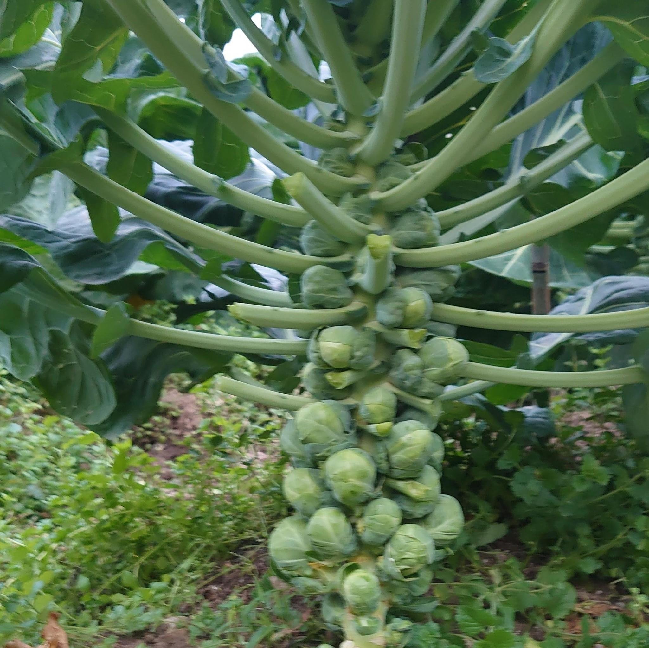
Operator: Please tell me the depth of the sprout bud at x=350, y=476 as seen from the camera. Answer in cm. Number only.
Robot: 52.3
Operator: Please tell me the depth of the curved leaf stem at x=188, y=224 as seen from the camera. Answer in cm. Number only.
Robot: 57.7
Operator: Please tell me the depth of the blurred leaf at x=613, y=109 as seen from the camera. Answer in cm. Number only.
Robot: 60.3
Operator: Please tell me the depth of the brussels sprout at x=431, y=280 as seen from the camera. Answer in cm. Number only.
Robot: 58.2
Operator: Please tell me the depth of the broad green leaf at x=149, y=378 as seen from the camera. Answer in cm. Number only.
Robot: 71.5
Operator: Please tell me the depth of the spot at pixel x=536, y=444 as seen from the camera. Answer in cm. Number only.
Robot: 76.2
